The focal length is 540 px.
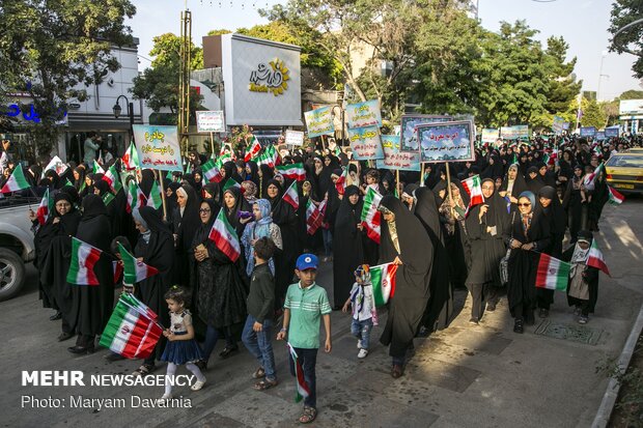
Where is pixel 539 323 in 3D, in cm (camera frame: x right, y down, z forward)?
(271, 137, 666)

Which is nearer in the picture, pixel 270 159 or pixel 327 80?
pixel 270 159

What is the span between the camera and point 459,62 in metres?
31.0

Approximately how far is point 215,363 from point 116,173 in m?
5.70

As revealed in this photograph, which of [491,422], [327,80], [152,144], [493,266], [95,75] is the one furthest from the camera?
[327,80]

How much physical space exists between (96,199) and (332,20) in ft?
90.9

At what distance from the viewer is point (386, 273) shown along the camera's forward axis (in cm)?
540

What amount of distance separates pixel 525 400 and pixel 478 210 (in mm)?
2674

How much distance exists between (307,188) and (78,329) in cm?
461

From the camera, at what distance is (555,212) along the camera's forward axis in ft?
22.0

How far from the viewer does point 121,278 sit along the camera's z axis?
7352 millimetres

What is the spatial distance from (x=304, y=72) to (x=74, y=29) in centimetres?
2252

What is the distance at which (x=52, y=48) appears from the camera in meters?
16.5

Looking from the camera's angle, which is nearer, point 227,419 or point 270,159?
point 227,419

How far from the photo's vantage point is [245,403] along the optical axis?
4.70 m

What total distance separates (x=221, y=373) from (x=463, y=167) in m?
12.4

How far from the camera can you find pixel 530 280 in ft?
21.1

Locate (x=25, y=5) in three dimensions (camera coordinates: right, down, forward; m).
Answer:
(-8.57, -6.04, 15.51)

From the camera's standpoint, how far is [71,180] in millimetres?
10719

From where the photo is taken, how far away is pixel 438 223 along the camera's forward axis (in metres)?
5.79

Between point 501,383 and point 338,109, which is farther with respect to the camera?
point 338,109

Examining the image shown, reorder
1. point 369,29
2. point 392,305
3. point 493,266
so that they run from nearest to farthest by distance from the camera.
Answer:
point 392,305 → point 493,266 → point 369,29

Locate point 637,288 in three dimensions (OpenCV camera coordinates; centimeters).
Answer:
(477, 113, 809)
